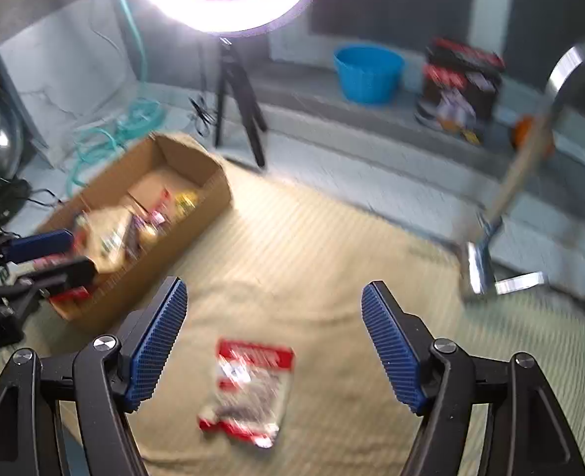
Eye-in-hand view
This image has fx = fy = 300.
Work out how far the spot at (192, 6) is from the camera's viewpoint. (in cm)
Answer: 29.2 centimeters
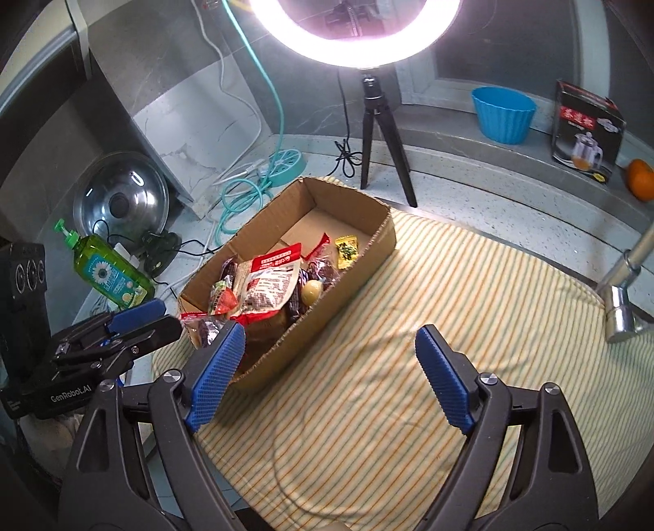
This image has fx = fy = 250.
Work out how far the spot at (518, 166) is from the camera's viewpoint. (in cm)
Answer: 29.1 centimeters
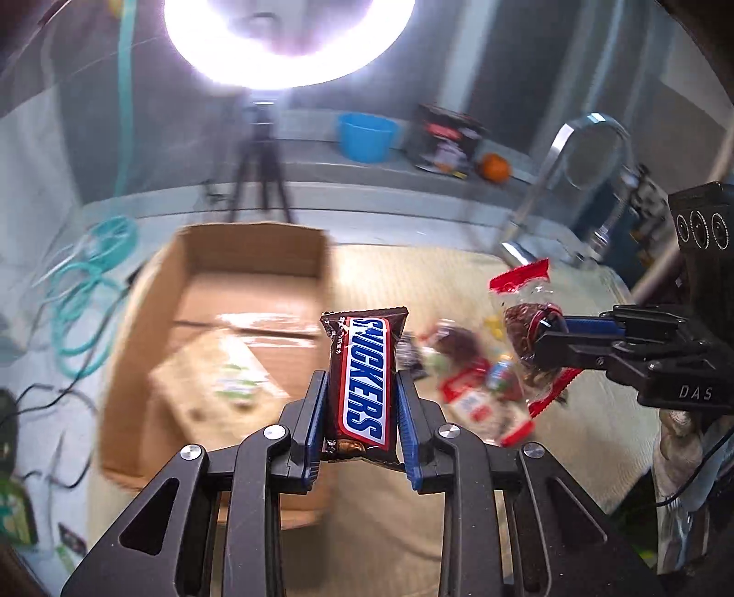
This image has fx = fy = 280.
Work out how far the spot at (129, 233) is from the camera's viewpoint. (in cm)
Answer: 32.6 centimeters
